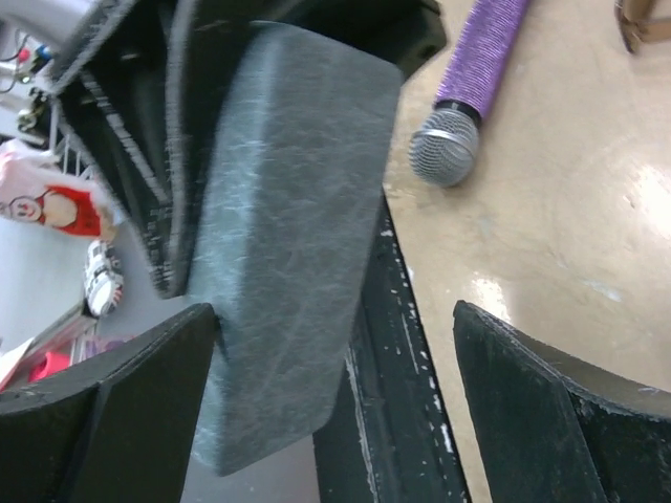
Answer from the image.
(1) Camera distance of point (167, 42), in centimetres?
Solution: 13.8
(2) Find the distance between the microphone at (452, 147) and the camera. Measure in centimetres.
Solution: 32.6
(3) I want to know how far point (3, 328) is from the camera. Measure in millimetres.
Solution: 2161
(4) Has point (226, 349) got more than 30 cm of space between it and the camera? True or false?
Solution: false
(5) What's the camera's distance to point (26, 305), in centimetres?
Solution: 227.9
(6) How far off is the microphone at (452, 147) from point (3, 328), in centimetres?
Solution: 252.5
